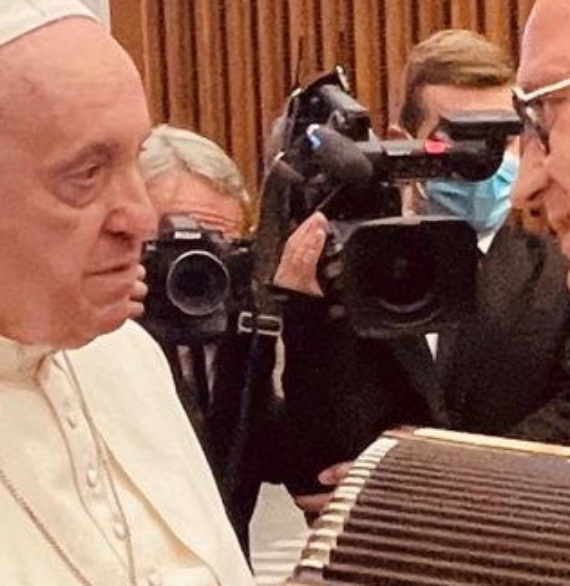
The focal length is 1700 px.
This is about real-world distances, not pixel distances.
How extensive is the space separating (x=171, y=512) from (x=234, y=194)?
1.13 metres

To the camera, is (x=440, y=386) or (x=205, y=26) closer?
(x=440, y=386)

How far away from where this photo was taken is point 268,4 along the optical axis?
5.08 metres

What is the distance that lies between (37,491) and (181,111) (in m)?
3.22

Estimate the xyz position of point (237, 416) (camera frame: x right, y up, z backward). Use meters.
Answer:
(-0.08, -0.20, -2.74)

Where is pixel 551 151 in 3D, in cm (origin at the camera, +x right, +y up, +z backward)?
(28, 15, -179)

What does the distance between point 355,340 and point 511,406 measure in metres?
0.43

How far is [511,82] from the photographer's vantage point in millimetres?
3248

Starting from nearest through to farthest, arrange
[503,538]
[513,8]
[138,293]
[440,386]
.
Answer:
[503,538], [138,293], [440,386], [513,8]

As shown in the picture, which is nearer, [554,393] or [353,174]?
[353,174]

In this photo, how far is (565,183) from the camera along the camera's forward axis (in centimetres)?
177

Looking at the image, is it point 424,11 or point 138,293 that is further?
point 424,11

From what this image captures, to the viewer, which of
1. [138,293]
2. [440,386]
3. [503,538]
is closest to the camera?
[503,538]

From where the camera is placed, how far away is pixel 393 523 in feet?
4.68

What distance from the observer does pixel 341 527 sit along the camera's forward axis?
142 cm

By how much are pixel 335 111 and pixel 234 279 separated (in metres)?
0.31

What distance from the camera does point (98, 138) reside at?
6.51 ft

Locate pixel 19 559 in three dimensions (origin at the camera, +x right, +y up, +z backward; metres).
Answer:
(-0.31, -0.31, -1.98)

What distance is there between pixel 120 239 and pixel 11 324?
171mm

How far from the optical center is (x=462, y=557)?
1374mm

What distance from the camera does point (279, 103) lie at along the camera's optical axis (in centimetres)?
507

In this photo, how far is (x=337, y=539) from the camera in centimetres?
140

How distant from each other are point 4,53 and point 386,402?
1.03m
